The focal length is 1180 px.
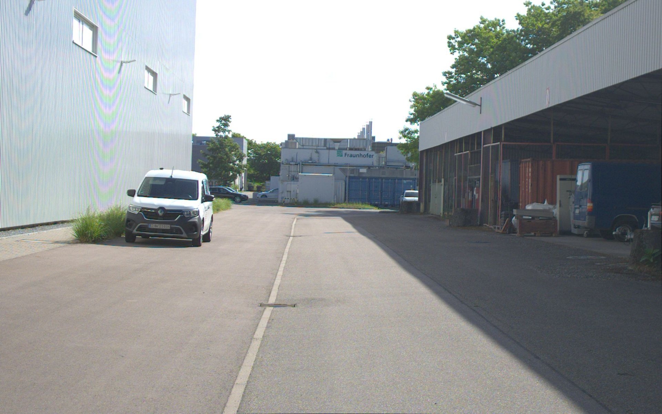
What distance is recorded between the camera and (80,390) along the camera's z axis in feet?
28.0

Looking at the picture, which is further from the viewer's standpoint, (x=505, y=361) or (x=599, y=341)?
(x=599, y=341)

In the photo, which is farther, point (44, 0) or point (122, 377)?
point (44, 0)

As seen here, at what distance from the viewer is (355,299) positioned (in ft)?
54.1

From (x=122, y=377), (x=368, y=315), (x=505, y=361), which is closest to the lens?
(x=122, y=377)

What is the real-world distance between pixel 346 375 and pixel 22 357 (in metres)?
2.75

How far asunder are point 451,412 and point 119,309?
6910 mm

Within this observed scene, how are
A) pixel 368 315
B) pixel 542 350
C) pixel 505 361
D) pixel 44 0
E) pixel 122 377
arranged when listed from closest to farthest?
pixel 122 377, pixel 505 361, pixel 542 350, pixel 368 315, pixel 44 0

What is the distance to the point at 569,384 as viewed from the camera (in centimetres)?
916

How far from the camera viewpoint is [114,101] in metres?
41.9

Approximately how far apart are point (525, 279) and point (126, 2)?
91.2 feet

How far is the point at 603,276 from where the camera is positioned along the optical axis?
20.2 m

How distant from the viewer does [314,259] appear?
25.4 meters

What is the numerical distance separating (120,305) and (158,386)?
5.78 m

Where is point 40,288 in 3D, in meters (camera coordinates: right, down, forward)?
(-3.87, 1.15, 15.86)

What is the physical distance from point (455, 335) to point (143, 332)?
127 inches

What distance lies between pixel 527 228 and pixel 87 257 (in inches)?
832

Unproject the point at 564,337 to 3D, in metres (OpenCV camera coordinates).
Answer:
(2.42, 1.37, 12.09)

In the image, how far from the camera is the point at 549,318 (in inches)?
546

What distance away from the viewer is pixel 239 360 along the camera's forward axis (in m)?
10.6

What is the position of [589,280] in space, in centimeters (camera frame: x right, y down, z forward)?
(430, 127, 1950)

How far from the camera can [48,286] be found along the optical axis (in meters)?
16.2

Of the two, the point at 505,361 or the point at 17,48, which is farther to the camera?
the point at 17,48
